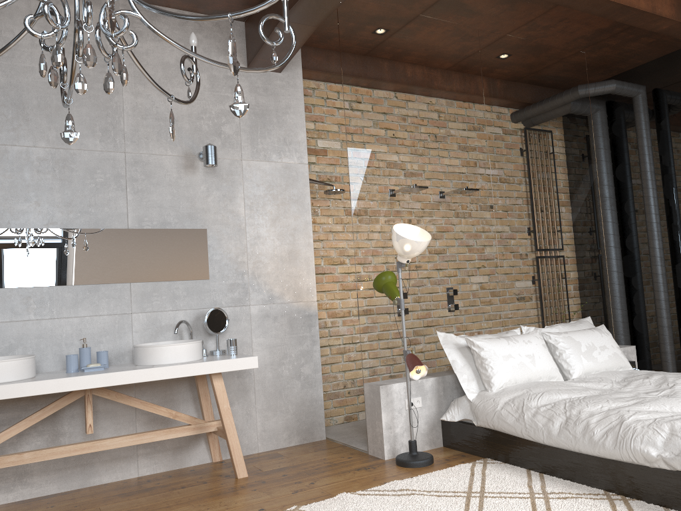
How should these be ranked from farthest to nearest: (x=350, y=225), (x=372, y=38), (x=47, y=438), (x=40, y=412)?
1. (x=350, y=225)
2. (x=372, y=38)
3. (x=47, y=438)
4. (x=40, y=412)

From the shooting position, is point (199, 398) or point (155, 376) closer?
point (155, 376)

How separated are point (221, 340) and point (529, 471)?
7.45ft

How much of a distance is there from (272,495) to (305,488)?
0.69 ft

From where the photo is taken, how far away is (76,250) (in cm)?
393

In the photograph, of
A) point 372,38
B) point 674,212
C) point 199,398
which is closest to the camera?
point 199,398

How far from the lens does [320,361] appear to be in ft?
15.6

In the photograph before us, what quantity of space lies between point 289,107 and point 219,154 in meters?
0.75

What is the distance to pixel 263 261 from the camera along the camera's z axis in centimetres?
459

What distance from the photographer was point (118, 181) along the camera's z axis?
162 inches

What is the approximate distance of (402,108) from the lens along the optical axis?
182 inches

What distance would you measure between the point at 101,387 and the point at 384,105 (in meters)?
2.83

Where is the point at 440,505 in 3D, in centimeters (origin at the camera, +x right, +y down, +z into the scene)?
(51, 128, 302)

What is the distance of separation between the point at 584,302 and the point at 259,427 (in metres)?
3.15

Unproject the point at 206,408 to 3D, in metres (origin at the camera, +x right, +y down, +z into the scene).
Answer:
(-0.95, 1.08, 4.19)

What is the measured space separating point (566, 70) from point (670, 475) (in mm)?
4060

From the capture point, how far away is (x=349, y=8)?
14.6 feet

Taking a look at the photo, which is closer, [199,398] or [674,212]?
[199,398]

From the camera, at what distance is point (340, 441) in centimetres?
461

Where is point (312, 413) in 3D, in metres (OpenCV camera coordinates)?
(-0.22, 1.25, 4.67)

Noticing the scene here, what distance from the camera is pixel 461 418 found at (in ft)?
13.2

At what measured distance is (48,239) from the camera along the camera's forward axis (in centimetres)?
385
